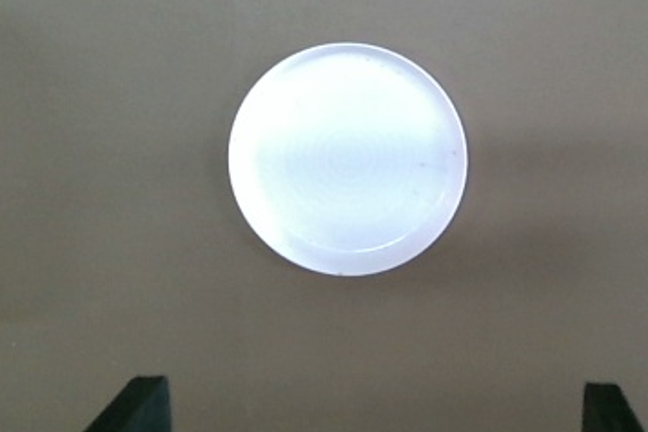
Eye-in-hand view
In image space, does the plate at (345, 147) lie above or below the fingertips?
above
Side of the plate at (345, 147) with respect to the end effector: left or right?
left
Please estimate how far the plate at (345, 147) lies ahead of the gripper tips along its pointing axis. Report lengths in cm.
40.4
